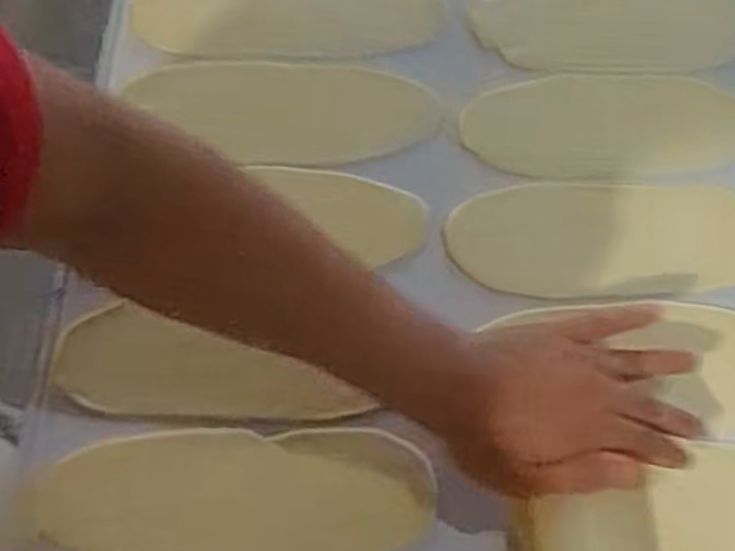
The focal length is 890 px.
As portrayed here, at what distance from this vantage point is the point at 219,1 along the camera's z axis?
72.0cm

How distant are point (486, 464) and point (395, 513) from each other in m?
0.078

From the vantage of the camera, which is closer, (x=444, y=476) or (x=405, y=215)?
(x=444, y=476)

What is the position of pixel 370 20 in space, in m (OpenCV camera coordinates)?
(0.002, -0.202, 0.700)

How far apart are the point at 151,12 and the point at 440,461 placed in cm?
41.3

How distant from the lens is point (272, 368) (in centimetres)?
58.9

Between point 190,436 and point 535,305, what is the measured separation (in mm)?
231

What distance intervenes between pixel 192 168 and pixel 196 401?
0.638 ft

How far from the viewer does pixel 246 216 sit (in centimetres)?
45.2

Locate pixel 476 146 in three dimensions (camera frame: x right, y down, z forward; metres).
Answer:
(0.080, -0.096, 0.647)

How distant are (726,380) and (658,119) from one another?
0.692 ft

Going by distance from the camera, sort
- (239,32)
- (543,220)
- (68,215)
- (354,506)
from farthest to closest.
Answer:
(239,32)
(543,220)
(354,506)
(68,215)

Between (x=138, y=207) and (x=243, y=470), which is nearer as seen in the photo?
(x=138, y=207)

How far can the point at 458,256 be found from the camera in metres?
0.610

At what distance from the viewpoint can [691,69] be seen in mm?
663

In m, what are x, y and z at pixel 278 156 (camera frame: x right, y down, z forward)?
(-0.062, -0.087, 0.657)

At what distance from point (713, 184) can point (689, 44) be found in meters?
0.127

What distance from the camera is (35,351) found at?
0.596 metres

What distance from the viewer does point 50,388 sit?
0.591 metres

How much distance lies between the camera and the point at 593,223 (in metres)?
0.615

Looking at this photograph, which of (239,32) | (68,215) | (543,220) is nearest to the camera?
(68,215)

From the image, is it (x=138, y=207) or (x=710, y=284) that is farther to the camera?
(x=710, y=284)

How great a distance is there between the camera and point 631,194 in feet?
2.046
